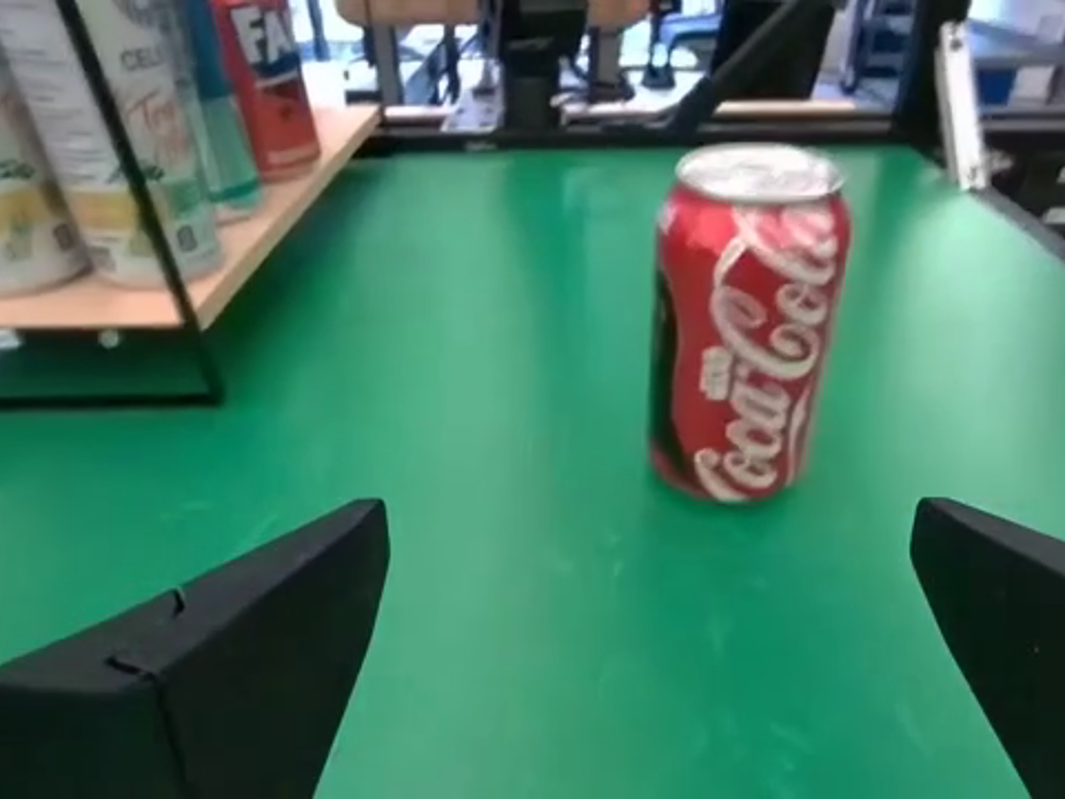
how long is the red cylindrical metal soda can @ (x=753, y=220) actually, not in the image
13.1cm
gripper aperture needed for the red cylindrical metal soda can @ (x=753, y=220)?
6.0cm
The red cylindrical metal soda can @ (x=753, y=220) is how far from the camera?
22.0cm
